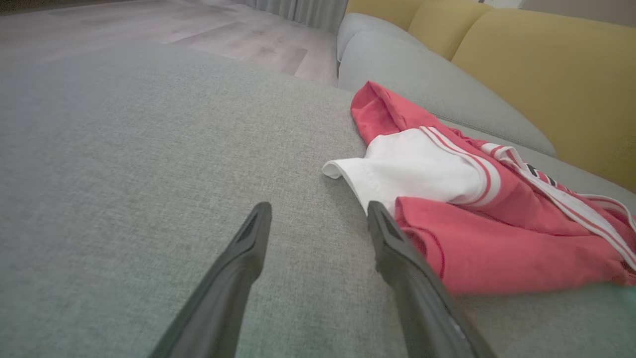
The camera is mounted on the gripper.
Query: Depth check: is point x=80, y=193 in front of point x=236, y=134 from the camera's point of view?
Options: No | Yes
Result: Yes
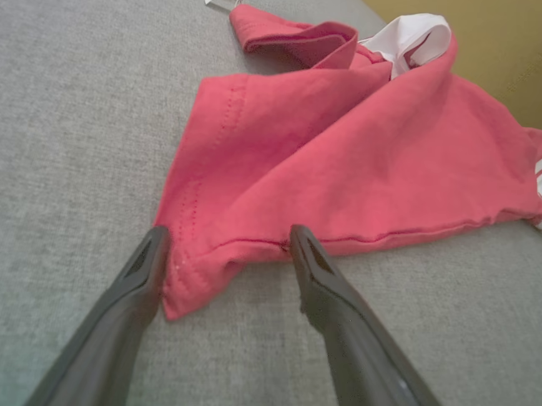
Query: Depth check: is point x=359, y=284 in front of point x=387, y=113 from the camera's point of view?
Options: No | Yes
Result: Yes
